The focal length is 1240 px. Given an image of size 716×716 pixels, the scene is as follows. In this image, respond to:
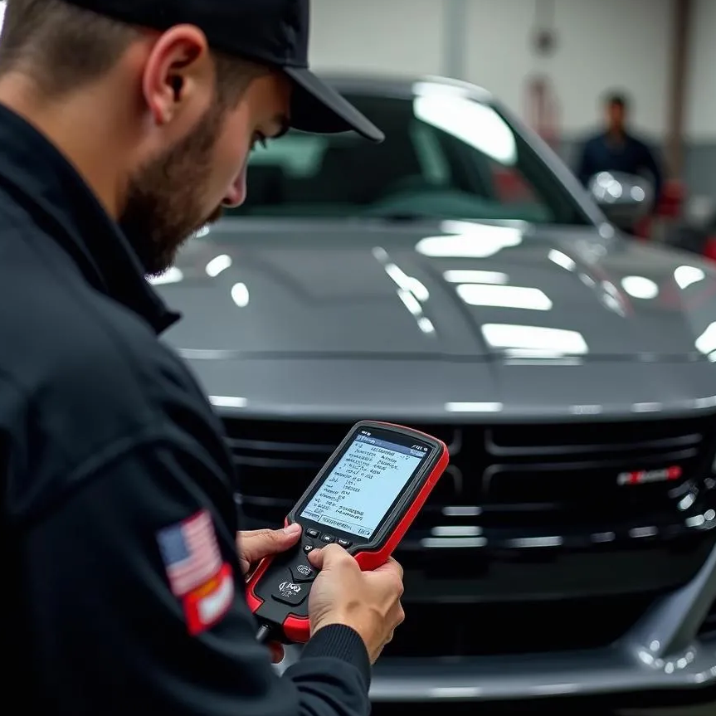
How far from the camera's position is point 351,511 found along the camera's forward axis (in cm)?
126

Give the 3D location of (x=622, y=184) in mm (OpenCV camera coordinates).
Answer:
(747, -489, 3492)

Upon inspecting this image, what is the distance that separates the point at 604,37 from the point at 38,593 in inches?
562

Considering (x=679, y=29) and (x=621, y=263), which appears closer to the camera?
(x=621, y=263)

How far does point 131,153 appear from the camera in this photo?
797 millimetres

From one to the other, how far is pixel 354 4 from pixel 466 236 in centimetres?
1075

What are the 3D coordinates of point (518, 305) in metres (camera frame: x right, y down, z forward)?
(0.31, -0.10, 2.37)

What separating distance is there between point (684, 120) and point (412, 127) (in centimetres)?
1188

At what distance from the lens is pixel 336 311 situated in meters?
2.29

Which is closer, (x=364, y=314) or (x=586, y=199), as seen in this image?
(x=364, y=314)

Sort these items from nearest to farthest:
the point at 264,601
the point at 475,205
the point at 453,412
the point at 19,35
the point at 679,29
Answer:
the point at 19,35, the point at 264,601, the point at 453,412, the point at 475,205, the point at 679,29

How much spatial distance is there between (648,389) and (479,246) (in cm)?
83

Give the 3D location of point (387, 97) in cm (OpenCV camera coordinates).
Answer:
(8, -73, 348)

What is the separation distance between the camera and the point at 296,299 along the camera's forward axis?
2.35 m

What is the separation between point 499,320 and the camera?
2.28m

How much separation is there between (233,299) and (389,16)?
1158 centimetres

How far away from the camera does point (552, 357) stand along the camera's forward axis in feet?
7.15

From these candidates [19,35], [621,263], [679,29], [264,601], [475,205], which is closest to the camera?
[19,35]

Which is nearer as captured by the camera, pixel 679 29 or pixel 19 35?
pixel 19 35

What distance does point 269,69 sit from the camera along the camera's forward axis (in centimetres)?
88

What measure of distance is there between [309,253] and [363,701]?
1.89 m

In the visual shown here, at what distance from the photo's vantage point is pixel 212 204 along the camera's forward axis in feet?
2.92

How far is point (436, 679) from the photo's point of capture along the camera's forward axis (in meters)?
2.03
